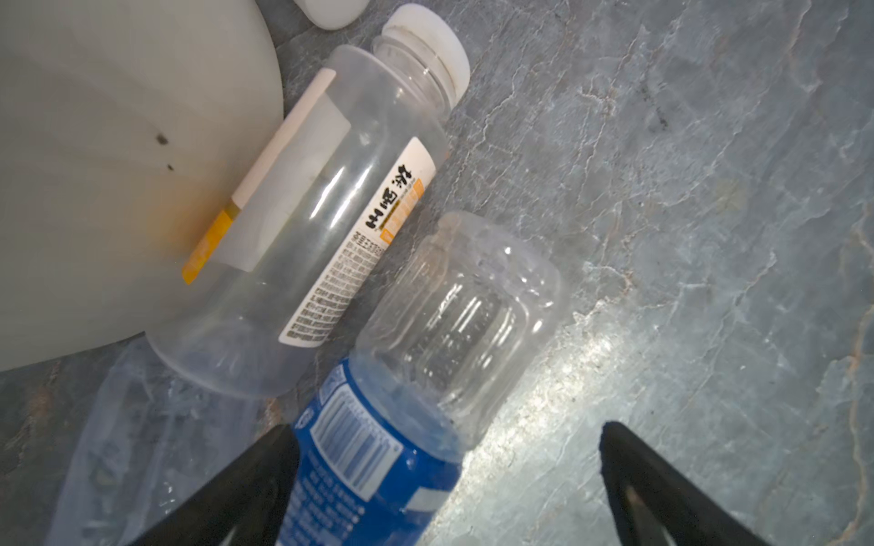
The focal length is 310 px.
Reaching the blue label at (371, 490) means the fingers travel 2.1 cm left, 1.1 cm down and 0.6 cm back.
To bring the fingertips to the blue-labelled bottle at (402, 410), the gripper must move 1.2 cm left, 0.5 cm up and 0.8 cm forward.
